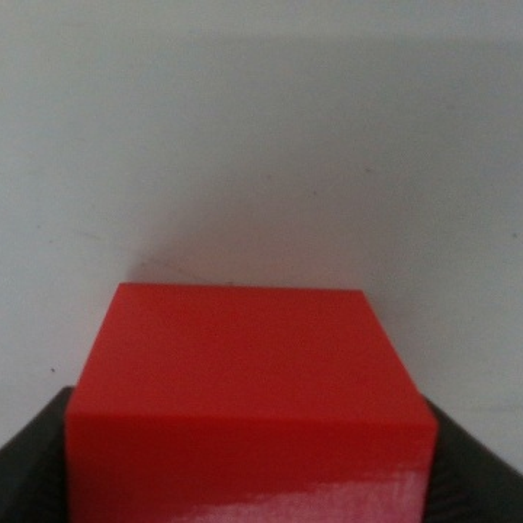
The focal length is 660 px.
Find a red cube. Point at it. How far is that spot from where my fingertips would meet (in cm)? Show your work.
Where the fingertips would meet: at (237, 435), depth ≈ 11.9 cm
Red cube: at (244, 385), depth ≈ 9.8 cm
Ahead = object depth - fingertip depth = 9.8 - 11.9 = -2.1 cm
Right of the fingertips ≈ 0.0 cm
Down from the fingertips ≈ -1.3 cm
Total distance = sqrt(ahead^2 + right^2 + down^2) = sqrt((-2.1)^2 + 0.0^2 + (-1.3)^2) = 2.5 cm
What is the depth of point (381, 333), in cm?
11.8
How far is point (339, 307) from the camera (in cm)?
12.8
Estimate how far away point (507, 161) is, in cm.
12.3
